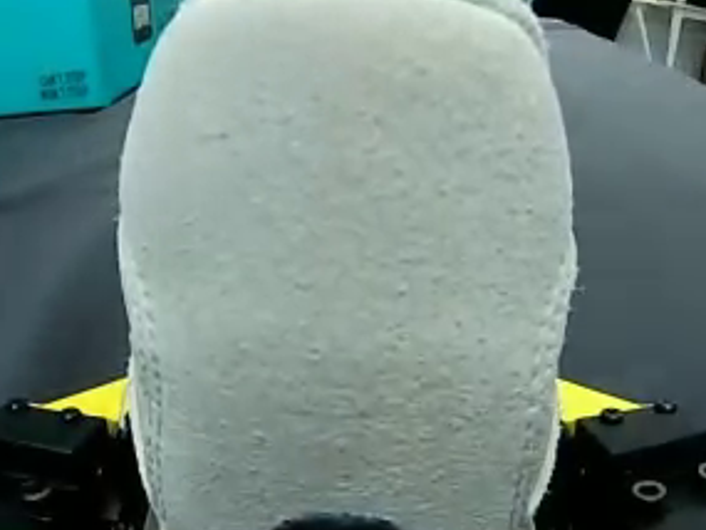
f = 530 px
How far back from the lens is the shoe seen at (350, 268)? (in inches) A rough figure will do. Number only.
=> 2
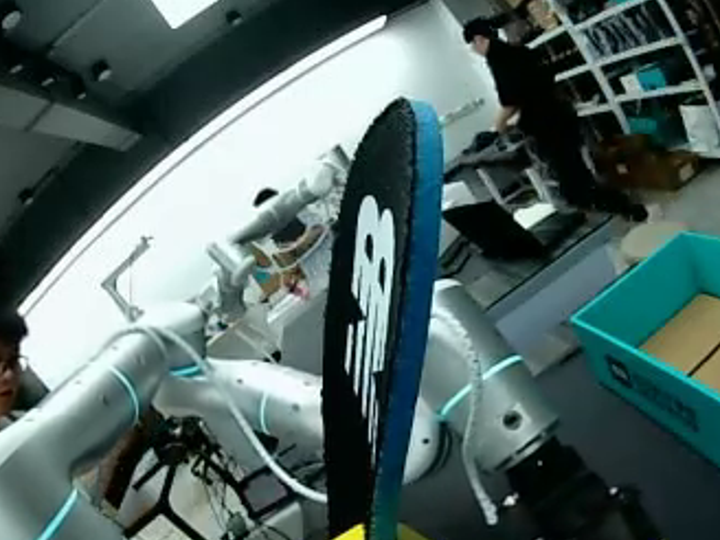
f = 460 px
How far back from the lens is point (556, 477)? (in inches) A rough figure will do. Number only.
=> 14
